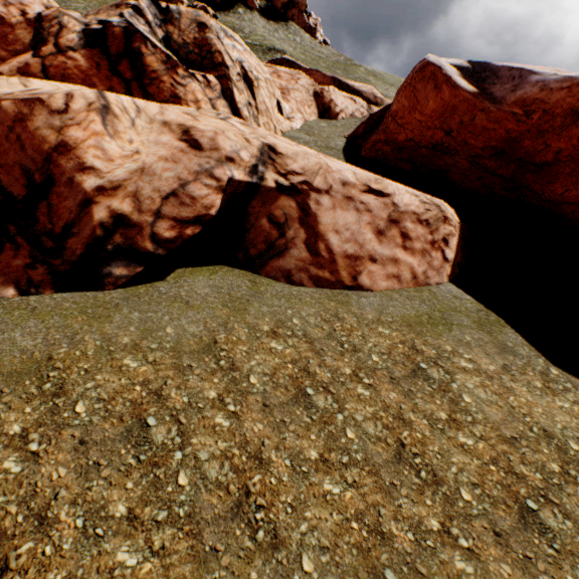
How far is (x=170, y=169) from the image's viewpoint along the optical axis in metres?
8.13

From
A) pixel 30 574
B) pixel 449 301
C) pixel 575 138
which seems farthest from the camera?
pixel 575 138

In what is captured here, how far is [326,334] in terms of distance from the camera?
317 inches

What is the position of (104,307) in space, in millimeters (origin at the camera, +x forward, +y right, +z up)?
(7138, -4078, -394)

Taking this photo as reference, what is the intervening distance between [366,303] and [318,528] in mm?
5861

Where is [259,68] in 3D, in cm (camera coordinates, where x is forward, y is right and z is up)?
(2172, -196, 1465)

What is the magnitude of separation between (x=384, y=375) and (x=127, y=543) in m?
5.47

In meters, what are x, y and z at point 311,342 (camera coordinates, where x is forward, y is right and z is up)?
(7.73, 0.52, -1.28)

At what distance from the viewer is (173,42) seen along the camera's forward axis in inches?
705

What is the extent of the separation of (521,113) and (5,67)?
22.4 metres

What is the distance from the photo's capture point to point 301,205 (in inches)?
385

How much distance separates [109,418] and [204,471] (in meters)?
1.87

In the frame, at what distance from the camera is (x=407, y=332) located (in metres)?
8.54

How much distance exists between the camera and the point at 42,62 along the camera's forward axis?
48.3ft

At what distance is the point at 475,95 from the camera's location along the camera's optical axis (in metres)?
15.2

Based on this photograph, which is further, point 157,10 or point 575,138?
point 157,10

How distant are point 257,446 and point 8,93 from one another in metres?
11.4

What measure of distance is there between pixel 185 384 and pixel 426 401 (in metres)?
5.05

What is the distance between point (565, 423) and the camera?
687cm

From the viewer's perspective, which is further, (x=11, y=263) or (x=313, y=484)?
(x=11, y=263)

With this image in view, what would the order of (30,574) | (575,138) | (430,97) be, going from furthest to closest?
(430,97) → (575,138) → (30,574)

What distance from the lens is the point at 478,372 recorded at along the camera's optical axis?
7.73m

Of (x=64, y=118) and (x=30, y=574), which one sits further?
(x=64, y=118)
